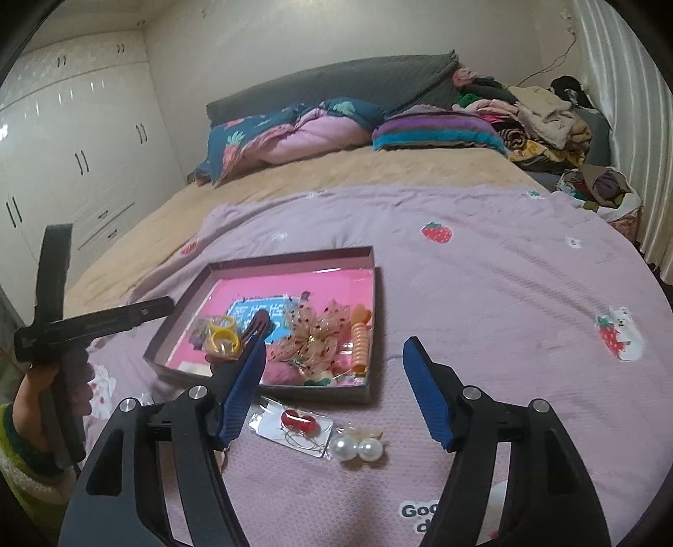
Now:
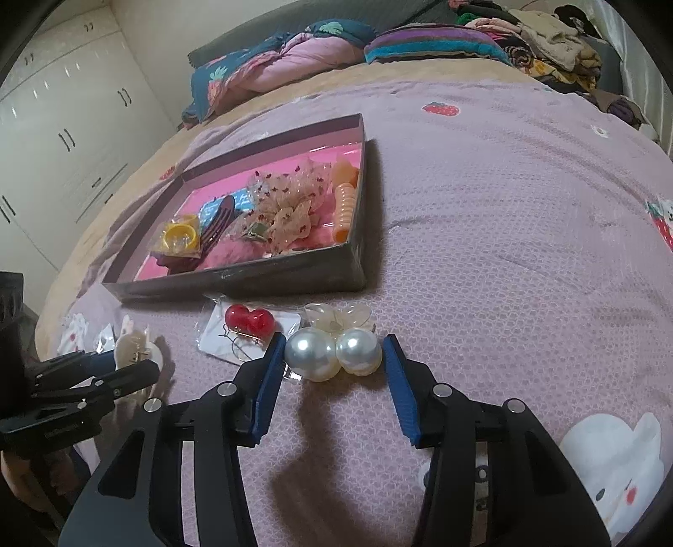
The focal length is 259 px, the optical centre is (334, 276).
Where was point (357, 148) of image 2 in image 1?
[366, 275]
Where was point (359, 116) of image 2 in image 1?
[370, 248]
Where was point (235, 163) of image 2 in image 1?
[261, 267]
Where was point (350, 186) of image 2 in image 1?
[363, 325]
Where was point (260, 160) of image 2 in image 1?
[284, 269]
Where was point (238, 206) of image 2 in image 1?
[270, 318]
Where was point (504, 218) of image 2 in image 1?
[468, 354]
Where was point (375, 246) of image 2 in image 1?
[378, 374]
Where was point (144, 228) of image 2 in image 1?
[178, 311]
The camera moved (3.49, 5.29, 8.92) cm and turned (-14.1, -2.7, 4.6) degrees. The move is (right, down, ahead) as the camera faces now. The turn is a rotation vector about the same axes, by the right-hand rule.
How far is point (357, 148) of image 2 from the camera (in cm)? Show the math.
Same point in image 1: (366, 275)
Lens distortion: too large to triangulate
Depth ~ 27.8 cm
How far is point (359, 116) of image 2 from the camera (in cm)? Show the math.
Same point in image 1: (370, 248)
Lens distortion: too large to triangulate
Depth ~ 26.6 cm
